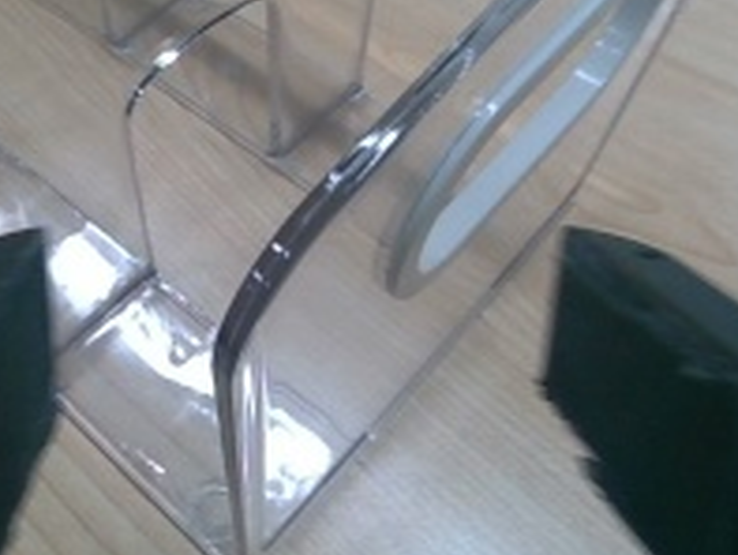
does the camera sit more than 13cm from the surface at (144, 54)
yes
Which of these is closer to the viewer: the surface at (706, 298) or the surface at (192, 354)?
surface at (706, 298)
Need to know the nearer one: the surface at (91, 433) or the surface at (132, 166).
surface at (91, 433)
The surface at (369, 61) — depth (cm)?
28.9
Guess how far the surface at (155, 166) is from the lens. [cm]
25.8
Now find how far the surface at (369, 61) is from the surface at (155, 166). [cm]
8.6
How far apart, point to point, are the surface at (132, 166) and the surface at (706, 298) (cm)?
20.5
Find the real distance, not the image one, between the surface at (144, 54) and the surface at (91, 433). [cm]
14.1
